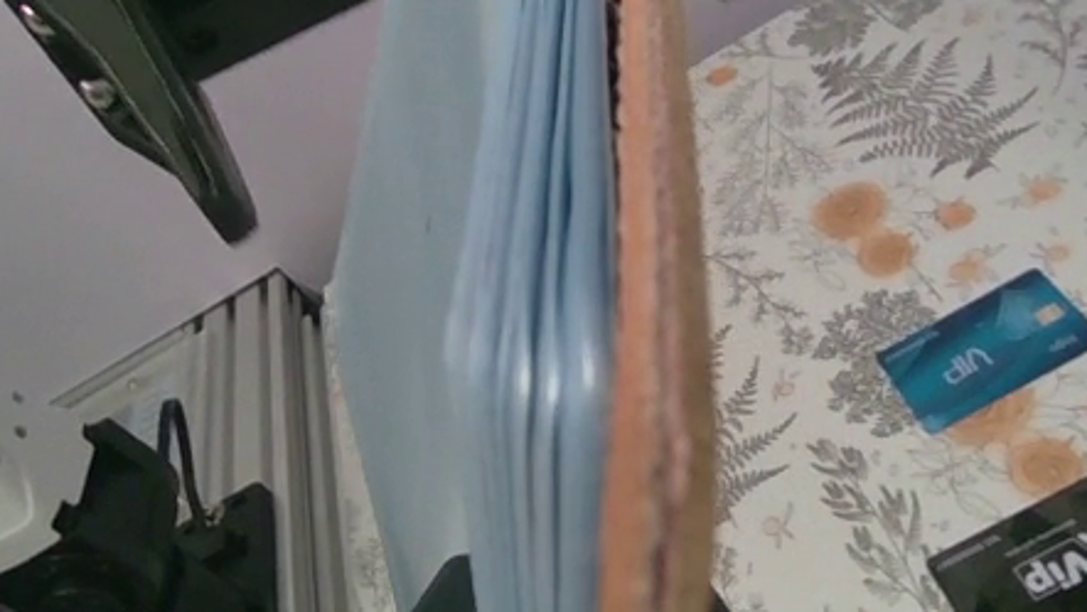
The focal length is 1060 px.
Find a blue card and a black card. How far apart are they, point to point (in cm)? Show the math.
Blue card: pixel (1011, 335), depth ≈ 47.2 cm
Black card: pixel (1075, 561), depth ≈ 39.4 cm
Difference across the image ≈ 7.8 cm
Depth difference = 47.2 - 39.4 = 7.8 cm
Distance = sqrt(difference across the image^2 + depth difference^2) = sqrt(7.8^2 + 7.8^2) = 11.0 cm
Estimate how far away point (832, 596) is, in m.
0.430
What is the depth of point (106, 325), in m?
0.796
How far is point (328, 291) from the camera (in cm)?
74.9
